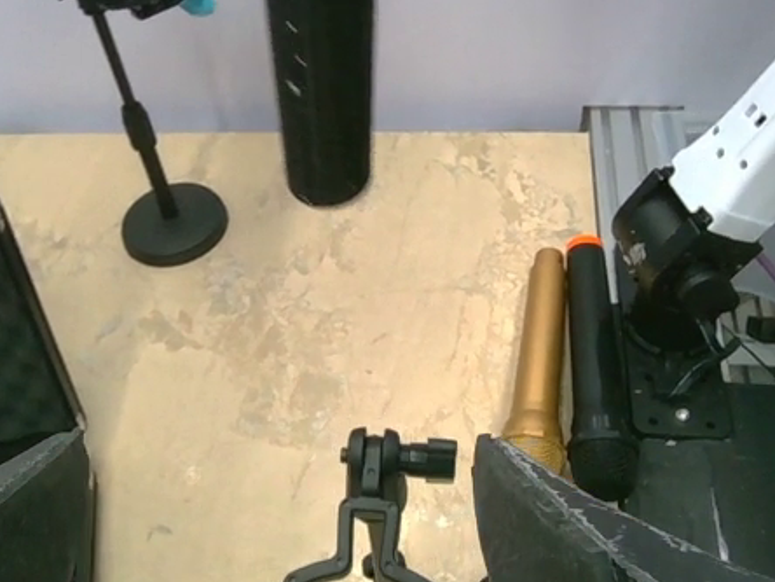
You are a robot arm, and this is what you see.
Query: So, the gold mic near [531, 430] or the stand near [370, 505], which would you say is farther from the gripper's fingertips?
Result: the gold mic
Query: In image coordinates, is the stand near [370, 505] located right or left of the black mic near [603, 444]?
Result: left
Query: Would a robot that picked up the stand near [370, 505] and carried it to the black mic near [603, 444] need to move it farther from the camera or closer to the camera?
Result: farther
